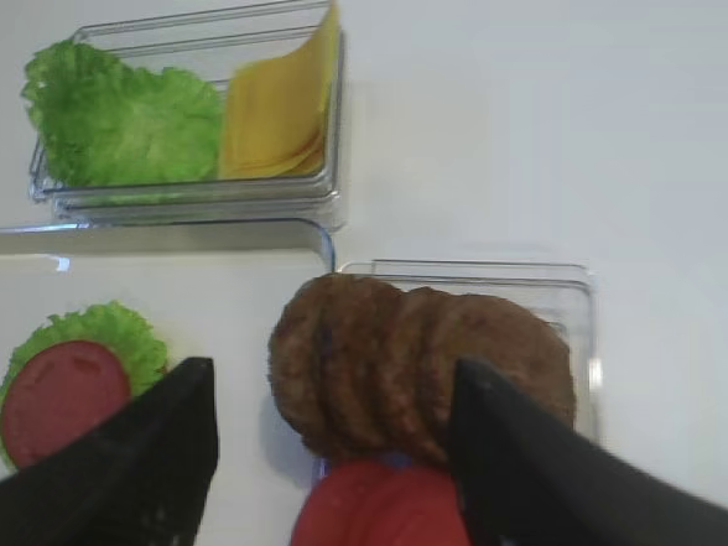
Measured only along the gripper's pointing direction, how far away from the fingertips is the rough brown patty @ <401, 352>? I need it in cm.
16.1

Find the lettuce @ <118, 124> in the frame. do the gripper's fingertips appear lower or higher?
lower

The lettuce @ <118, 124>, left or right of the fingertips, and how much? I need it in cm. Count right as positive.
-14.7

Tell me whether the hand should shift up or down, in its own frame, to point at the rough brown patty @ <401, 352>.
down

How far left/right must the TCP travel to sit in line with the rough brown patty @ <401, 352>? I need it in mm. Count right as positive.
+35

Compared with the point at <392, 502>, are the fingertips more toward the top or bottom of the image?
top

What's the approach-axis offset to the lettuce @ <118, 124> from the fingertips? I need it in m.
0.325

